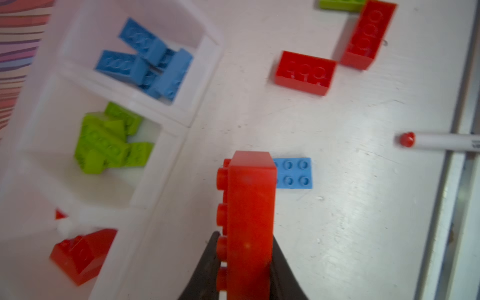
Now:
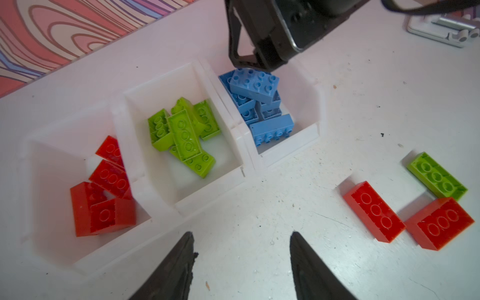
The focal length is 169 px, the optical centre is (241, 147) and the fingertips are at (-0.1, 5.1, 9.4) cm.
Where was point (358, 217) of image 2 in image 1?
[296, 90]
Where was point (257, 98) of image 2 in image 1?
[137, 54]
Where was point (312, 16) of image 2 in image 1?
out of view
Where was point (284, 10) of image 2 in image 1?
out of view
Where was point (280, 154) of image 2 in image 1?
[195, 91]
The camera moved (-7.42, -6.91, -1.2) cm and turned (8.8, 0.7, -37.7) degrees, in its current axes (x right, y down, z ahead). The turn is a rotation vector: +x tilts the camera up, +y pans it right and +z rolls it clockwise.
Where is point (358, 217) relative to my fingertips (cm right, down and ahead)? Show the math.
Same point in image 1: (296, 90)
Lens distortion: small, but non-square pixels can throw off triangulation
Depth ≈ 23.2 cm
Right of the camera ≈ 16.0 cm
Down from the camera ≈ 9.1 cm
Offset = (right, down, depth) − fingertips = (16.0, 9.1, 23.2) − (-0.1, 5.1, 9.4) = (16.1, 4.0, 13.8) cm
If I closed now, would that point be between the fingertips? no
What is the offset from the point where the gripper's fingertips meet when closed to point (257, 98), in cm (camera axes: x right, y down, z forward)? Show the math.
Same point in image 1: (137, 54)
Lens distortion: small
With the camera's turn undone = (137, 54) rotated by (-8.8, -0.7, 37.7) degrees = (208, 44)
Disparity in y = 44 − 98 = -54 px
Pixels from centre = 44 − 147 = -103 px
Depth = (focal length × move down − pixels from centre × move ahead) ÷ disparity = (169 × (-6.91) − (-103) × (-1.2)) ÷ (-54) = (-1167.79 − 123.6) ÷ (-54) = -1291.39 ÷ (-54) = 23.9 cm
Right of the camera ≈ 2.3 cm
Down from the camera ≈ -6.4 cm
Offset = (right, down, depth) − fingertips = (2.3, -6.4, 23.9) − (-0.1, 5.1, 9.4) = (2.4, -11.5, 14.5) cm
If I closed now, would that point be between the fingertips? no
